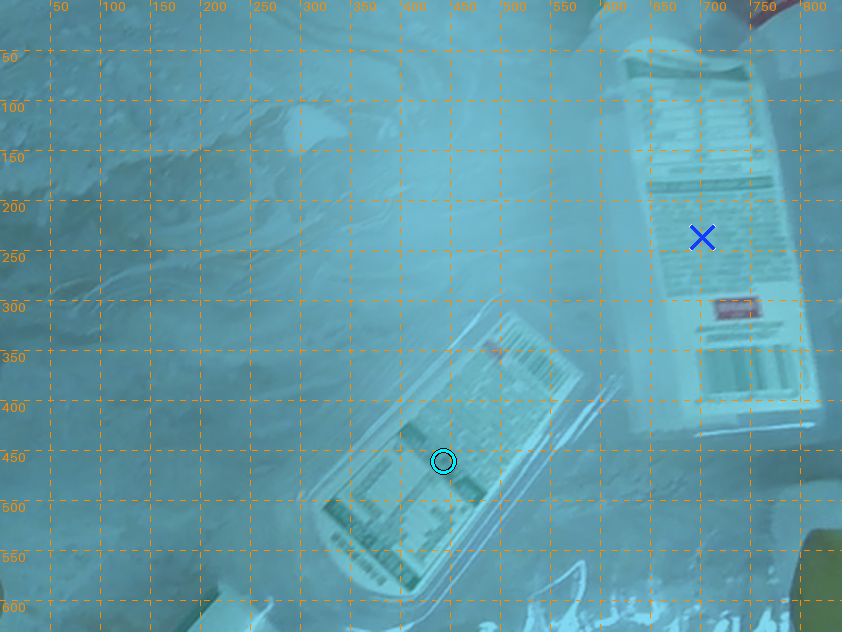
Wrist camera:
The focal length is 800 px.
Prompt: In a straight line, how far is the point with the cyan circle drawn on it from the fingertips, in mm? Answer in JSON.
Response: {"value_mm": 106}

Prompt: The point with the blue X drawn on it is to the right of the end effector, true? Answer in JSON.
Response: {"value": true}

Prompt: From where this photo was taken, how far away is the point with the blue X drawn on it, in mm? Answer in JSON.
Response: {"value_mm": 224}

